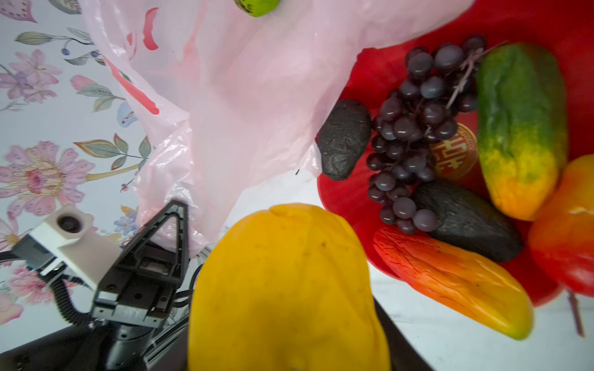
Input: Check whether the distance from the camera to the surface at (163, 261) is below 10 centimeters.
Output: No
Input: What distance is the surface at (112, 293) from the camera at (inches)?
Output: Approximately 7 inches
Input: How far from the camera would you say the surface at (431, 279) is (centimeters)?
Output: Approximately 17 centimeters
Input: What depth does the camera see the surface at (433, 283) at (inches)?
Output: Approximately 7 inches
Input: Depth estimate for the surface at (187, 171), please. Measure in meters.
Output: Approximately 0.20 meters
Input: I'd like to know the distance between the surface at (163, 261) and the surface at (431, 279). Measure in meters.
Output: Approximately 0.26 meters
